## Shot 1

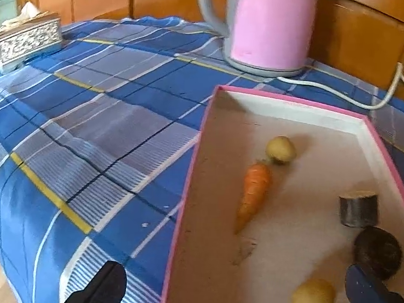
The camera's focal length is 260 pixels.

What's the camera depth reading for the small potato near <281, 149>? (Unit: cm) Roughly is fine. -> 23
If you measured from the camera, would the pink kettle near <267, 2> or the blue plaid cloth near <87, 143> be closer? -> blue plaid cloth
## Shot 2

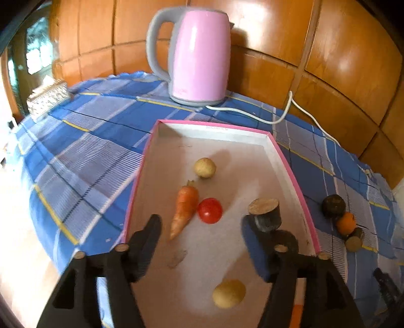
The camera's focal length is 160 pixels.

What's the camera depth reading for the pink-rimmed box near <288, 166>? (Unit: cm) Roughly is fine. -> 19
